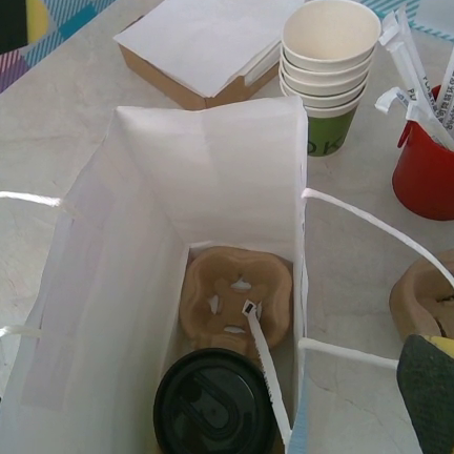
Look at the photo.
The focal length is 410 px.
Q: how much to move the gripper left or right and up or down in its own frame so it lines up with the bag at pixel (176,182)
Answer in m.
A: In the gripper frame, pointing the fingers straight at the bag at pixel (176,182) calls for a shift of 0.012 m left and 0.050 m down.
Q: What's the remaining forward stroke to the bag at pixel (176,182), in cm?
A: Depth-wise, along the approach, the bag at pixel (176,182) lies in front of the fingers by 21.8 cm.
